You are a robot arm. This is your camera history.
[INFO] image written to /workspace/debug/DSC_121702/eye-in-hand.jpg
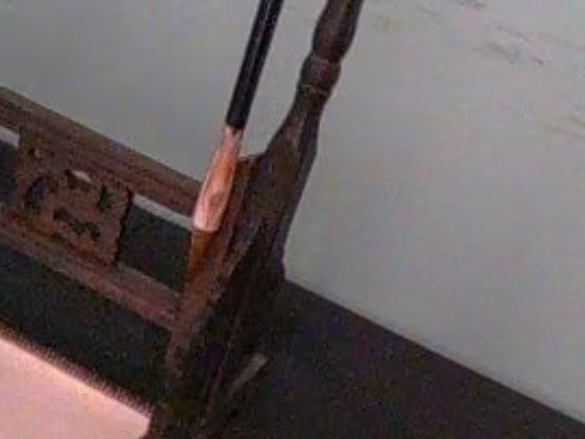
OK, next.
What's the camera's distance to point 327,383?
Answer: The camera is 416 mm from point 327,383.
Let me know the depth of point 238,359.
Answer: Looks like 343 mm.
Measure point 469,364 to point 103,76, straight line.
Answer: Estimated: 265 mm.
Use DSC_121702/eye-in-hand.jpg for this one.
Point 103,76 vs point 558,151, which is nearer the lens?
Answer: Point 558,151 is closer.
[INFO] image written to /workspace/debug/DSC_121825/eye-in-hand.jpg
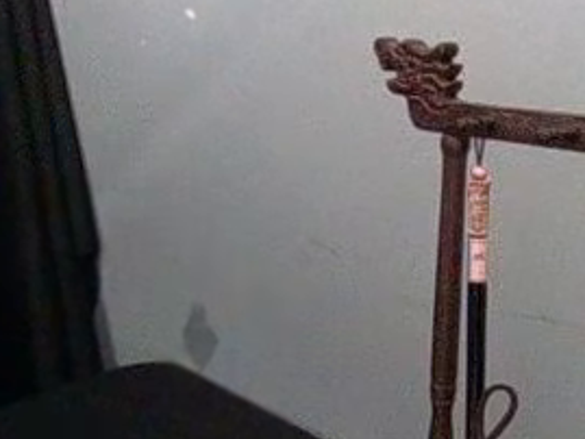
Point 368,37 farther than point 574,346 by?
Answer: Around 90 mm, I think.
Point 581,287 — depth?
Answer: Estimated at 521 mm.
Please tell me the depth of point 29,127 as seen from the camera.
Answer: Somewhere near 996 mm.
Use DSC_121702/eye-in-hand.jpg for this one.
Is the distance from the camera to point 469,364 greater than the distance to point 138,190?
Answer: yes
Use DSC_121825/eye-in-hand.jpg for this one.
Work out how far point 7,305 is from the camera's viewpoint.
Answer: Roughly 1031 mm from the viewpoint.
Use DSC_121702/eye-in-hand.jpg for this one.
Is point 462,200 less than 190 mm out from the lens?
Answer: no
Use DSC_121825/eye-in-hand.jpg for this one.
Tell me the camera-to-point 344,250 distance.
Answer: It's about 699 mm away.
